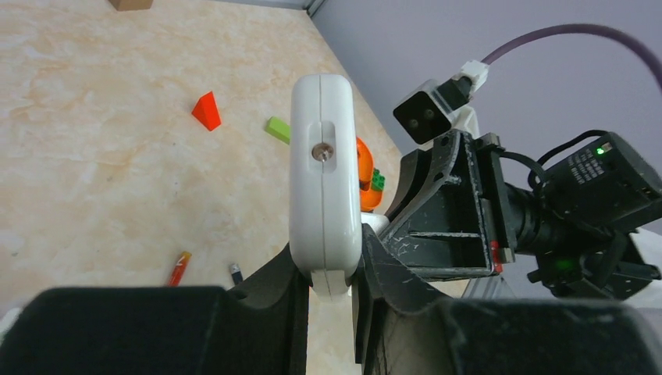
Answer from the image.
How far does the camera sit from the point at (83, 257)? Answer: 304 mm
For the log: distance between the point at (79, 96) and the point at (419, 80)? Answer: 618 mm
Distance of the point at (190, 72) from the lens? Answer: 482 mm
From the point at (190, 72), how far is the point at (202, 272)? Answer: 290 mm
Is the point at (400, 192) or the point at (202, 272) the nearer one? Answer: the point at (400, 192)
